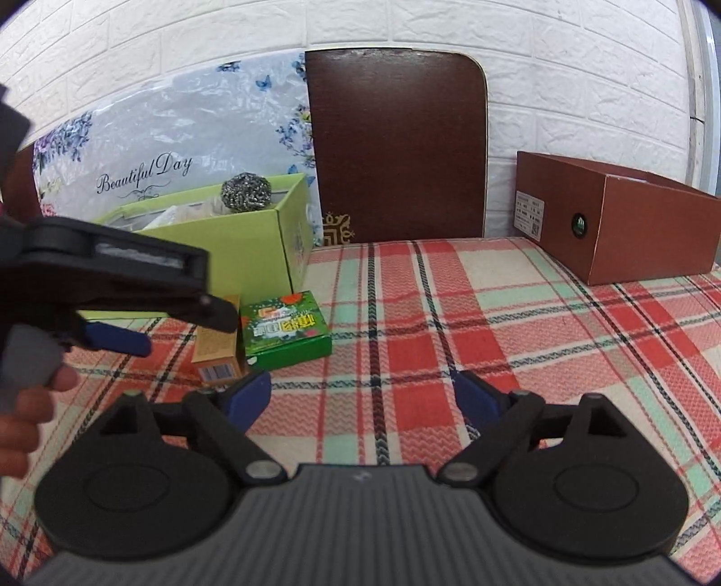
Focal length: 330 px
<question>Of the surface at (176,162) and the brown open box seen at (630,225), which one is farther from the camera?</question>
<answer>The surface at (176,162), it's more distant.</answer>
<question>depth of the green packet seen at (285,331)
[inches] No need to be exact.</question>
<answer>It's roughly 9 inches from the lens.</answer>
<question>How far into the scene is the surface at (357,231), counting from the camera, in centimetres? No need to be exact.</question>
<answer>Looks like 42 centimetres.</answer>
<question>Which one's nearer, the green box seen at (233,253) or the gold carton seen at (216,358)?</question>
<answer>The gold carton is in front.</answer>
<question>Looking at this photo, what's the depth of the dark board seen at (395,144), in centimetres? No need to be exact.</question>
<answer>That's 37 centimetres.</answer>
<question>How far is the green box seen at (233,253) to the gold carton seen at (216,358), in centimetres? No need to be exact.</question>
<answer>Looks like 9 centimetres.</answer>
